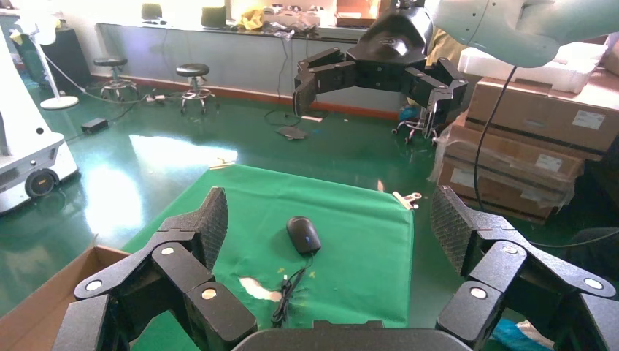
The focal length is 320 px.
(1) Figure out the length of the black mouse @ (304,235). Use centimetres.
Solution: My estimate is 9.2 cm.
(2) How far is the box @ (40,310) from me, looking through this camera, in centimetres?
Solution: 51.2 cm from the camera.
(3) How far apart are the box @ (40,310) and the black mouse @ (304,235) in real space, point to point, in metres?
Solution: That's roughly 0.467 m.
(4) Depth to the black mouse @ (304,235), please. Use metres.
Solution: 0.681 m, roughly.
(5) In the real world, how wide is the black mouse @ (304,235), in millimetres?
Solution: It measures about 57 mm.
